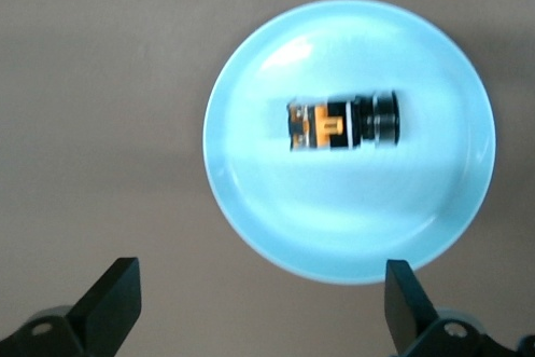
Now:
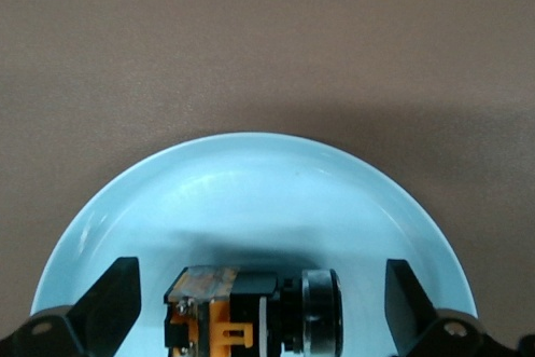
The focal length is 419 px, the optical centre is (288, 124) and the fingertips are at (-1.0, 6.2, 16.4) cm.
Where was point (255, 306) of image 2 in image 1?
[343, 108]
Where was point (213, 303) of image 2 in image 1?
[317, 107]
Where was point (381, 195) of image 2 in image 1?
[435, 46]
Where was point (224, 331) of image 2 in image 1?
[324, 124]
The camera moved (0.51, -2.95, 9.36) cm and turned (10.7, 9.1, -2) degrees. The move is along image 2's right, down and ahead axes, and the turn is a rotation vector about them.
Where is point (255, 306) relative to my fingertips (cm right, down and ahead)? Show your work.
Match in image 1: (343, 108)
Lens distortion: small
Without the rotation = (343, 108) rotated by (-10.7, -9.1, 2) degrees = (275, 187)
Disparity in y = 187 - 306 = -119 px
Pixels from centre = 187 - 124 = 63 px
Depth = (focal length * move down - pixels from centre * move ahead) / disparity = (419 * (-2.95) - 63 * 9.36) / (-119) = (-1236.05 - 589.68) / (-119) = -1825.73 / (-119) = 15.3 cm
Right of the camera = (x - centre x) * depth / focal length = (255 - 288) * 15.3 / 419 = -1.2 cm
Down from the camera = (y - centre y) * depth / focal length = (306 - 124) * 15.3 / 419 = 6.6 cm
From the fingertips = (right, down, depth) - fingertips = (-1.2, 6.6, 15.3) - (-1.0, 6.2, 16.4) = (-0.2, 0.4, -1.1) cm
Between the fingers? yes
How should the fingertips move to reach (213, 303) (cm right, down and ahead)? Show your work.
Match in image 1: (317, 107)
Lens distortion: small
Without the rotation = (317, 107) rotated by (-10.7, -9.1, 2) degrees = (249, 186)
Disparity in y = 186 - 303 = -117 px
Pixels from centre = 186 - 124 = 62 px
Depth = (focal length * move down - pixels from centre * move ahead) / disparity = (419 * (-2.95) - 62 * 9.36) / (-117) = (-1236.05 - 580.32) / (-117) = -1816.37 / (-117) = 15.5 cm
Right of the camera = (x - centre x) * depth / focal length = (213 - 288) * 15.5 / 419 = -2.8 cm
Down from the camera = (y - centre y) * depth / focal length = (303 - 124) * 15.5 / 419 = 6.6 cm
From the fingertips = (right, down, depth) - fingertips = (-2.8, 6.6, 15.5) - (-1.0, 6.2, 16.4) = (-1.8, 0.4, -0.9) cm
Between the fingers? yes
